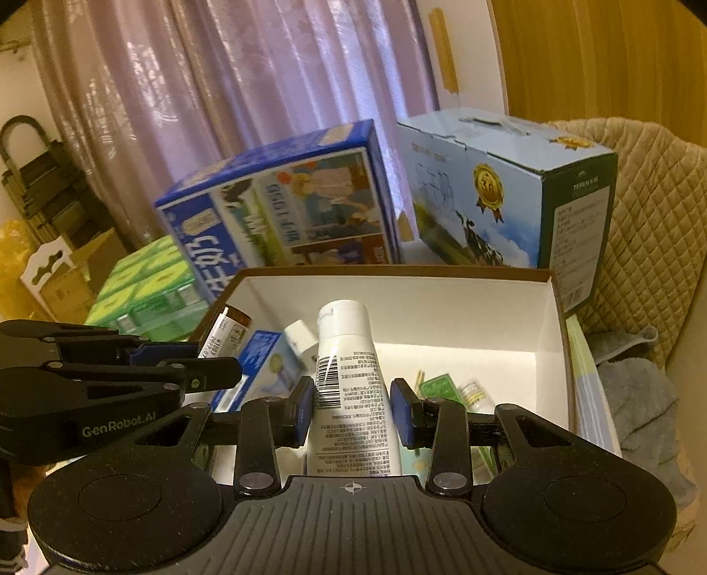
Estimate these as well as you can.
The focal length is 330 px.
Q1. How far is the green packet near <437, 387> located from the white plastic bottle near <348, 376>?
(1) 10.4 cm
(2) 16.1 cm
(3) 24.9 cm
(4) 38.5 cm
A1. 2

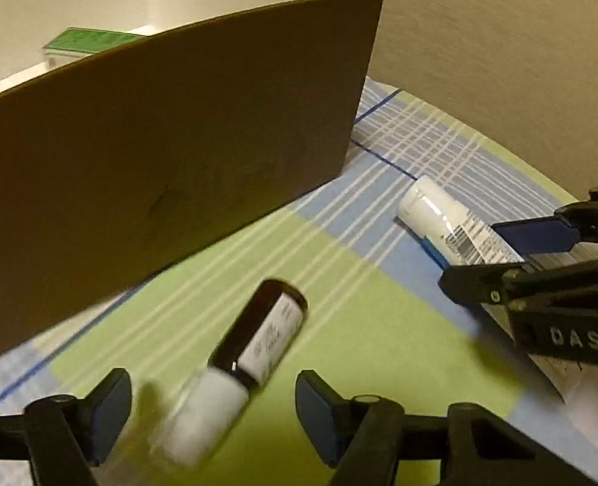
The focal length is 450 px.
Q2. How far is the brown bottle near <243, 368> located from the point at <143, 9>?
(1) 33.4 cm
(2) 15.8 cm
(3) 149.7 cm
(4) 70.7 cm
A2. 1

